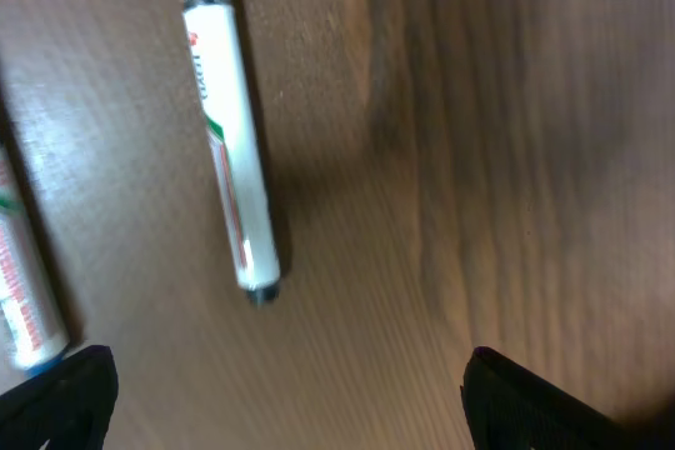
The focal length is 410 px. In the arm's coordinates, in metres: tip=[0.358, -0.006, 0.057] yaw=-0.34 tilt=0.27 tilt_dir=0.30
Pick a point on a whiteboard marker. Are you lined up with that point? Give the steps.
Whiteboard marker: at (249, 225)
Spot straight below the gripper: (252, 280)
Error right in the picture: about -0.001 m
Error up in the picture: about 0.020 m
Picture right, in the arm's axes = (cos(yaw), sin(yaw)) = (cos(-0.34), sin(-0.34)) = (0.943, -0.333)
Picture up, in the arm's axes = (-sin(yaw), cos(yaw)) = (0.333, 0.943)
Move = error right * picture right + error up * picture up = -0.001 * (0.943, -0.333) + 0.020 * (0.333, 0.943) = (0.006, 0.019) m
New position = tip + move = (0.358, -0.006) + (0.006, 0.019) = (0.364, 0.013) m
Length of the move = sqrt(0.006^2 + 0.019^2) = 0.01992 m
Lined up (within 0.02 m)? 0.01992 < 0.02, so yes
